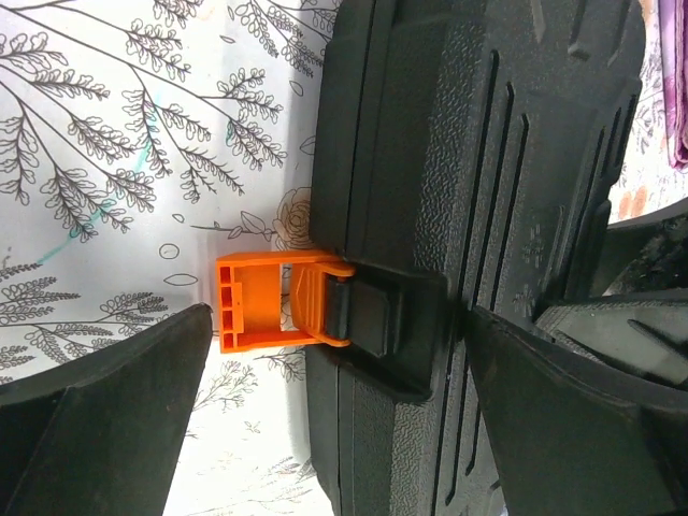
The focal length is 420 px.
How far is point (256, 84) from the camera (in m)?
0.143
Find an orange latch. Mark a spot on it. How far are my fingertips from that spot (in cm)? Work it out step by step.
Where the fingertips would meet: at (336, 316), depth ≈ 14.9 cm
Orange latch: at (249, 276), depth ≈ 15.0 cm
Ahead = object depth - fingertip depth = 15.0 - 14.9 = 0.1 cm
Right of the fingertips ≈ -3.1 cm
Down from the fingertips ≈ -1.4 cm
Distance = √(ahead² + right² + down²) = √(0.1² + (-3.1)² + (-1.4)²) = 3.4 cm
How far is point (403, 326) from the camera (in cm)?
14.0
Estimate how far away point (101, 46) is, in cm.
11.4
